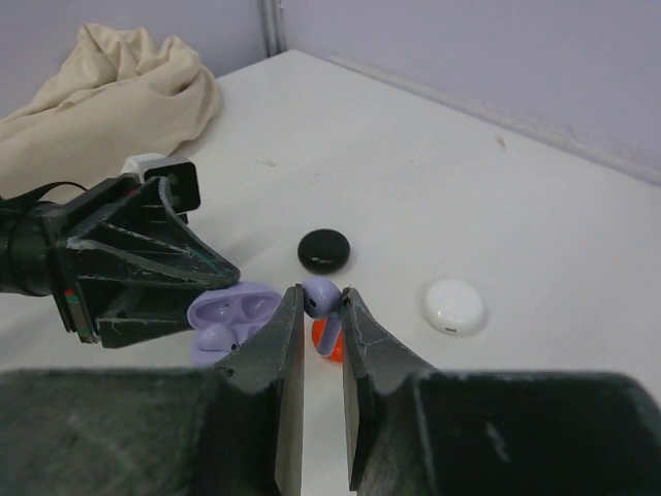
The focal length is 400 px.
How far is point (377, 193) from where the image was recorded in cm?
44.9

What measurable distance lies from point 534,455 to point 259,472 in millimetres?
42

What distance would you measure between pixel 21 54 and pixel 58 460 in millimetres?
692

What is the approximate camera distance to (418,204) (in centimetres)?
43.4

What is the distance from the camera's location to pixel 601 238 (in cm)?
39.0

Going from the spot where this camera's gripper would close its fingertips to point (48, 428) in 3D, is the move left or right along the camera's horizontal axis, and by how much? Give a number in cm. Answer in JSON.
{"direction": "left", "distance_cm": 2.0}

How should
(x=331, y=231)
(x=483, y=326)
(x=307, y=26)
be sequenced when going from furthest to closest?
(x=307, y=26) → (x=331, y=231) → (x=483, y=326)

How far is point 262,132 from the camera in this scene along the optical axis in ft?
1.793

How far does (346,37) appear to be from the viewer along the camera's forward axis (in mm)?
657

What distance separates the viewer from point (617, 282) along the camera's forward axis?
352 millimetres

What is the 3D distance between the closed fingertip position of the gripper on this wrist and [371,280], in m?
0.217

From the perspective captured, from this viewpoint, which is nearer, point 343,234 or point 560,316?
point 560,316

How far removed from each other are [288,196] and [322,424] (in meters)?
0.252

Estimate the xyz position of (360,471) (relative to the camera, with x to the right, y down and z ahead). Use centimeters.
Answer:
(0.6, 4.1, 7.5)

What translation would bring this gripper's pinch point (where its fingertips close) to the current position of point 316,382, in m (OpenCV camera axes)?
(-0.008, 0.082, 0.148)

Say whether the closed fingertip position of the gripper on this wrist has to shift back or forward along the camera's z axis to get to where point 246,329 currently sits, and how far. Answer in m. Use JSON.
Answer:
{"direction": "forward", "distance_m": 0.049}

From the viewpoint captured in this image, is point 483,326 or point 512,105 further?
point 512,105

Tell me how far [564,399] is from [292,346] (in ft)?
0.213

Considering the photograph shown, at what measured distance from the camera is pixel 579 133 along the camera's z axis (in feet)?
1.569

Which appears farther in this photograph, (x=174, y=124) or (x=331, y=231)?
(x=174, y=124)

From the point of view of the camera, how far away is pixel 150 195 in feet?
0.842

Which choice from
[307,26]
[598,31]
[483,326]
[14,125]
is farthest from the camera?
[307,26]

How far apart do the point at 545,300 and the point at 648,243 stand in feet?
0.451

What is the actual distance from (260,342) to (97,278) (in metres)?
0.145

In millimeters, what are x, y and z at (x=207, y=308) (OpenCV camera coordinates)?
(-60, 29, 195)

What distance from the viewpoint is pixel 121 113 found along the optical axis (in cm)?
44.7

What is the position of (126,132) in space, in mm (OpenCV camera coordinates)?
(-231, -132, 454)
